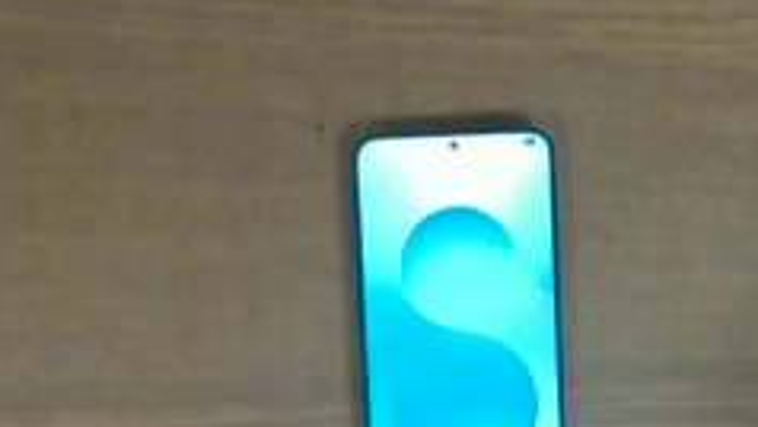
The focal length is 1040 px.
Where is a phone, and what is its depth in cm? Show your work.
Pixel: (460, 317)
Opposite edges: (365, 346), (559, 337)
Span in the image = sqrt((559 - 365)^2 + (346 - 337)^2) = 194 px
Physical span: about 7.4 cm
Distance = focal length * physical span / span in the image = 1040 * 7.4 / 194 = 39.7 cm
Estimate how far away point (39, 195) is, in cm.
37.7
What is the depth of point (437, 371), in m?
0.39
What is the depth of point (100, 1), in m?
0.38
